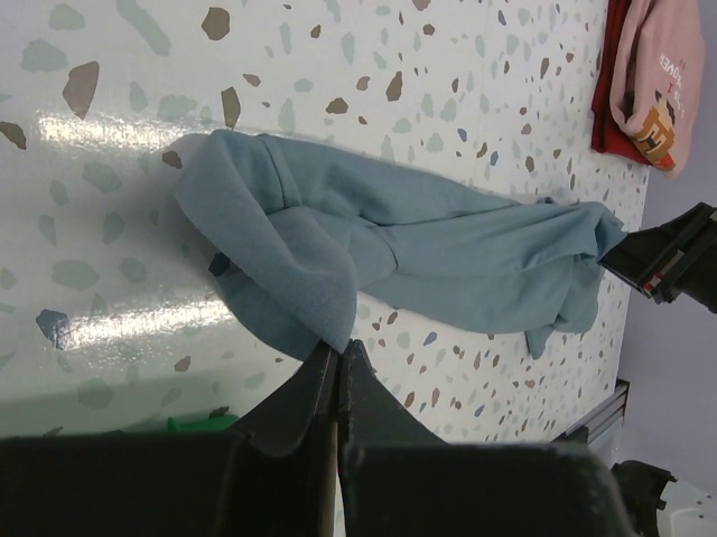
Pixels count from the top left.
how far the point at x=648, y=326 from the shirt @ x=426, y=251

67.5 centimetres

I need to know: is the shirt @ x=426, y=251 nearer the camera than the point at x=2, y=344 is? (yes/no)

No

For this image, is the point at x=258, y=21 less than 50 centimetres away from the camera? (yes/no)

Yes

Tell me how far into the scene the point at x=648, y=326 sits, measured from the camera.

81.9 centimetres

